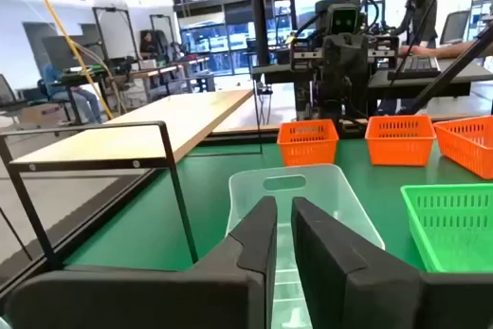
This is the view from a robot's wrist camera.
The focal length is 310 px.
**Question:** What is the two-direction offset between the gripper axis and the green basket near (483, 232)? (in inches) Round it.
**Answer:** Move the gripper 10 inches to the right and 6 inches down.

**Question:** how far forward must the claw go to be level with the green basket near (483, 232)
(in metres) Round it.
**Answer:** 0.21 metres ahead.

